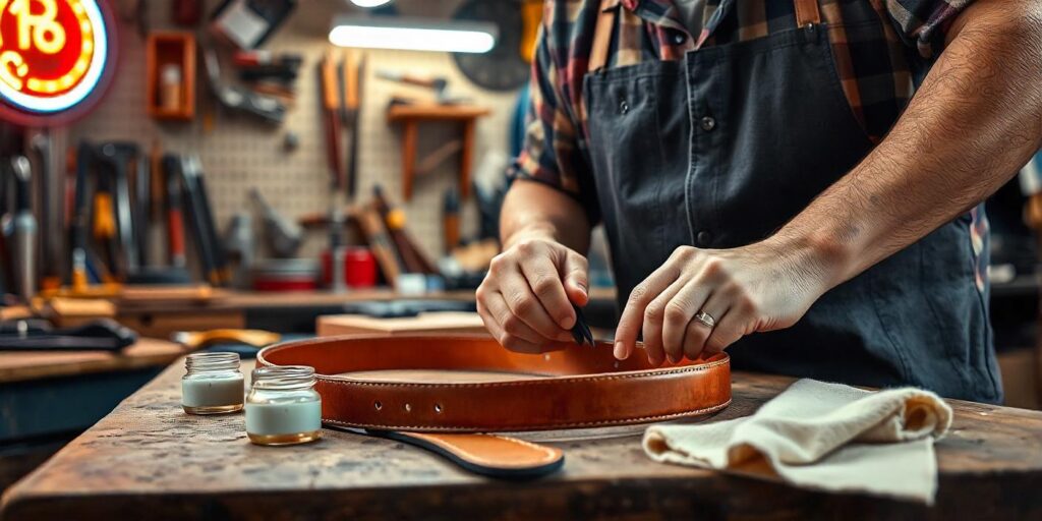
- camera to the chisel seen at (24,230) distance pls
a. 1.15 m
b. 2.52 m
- b
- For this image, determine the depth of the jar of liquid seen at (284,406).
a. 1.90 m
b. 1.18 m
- b
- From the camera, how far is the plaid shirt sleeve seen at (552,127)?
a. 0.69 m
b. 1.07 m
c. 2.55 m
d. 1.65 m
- d
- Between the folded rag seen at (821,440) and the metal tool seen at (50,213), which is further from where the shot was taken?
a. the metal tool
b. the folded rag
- a
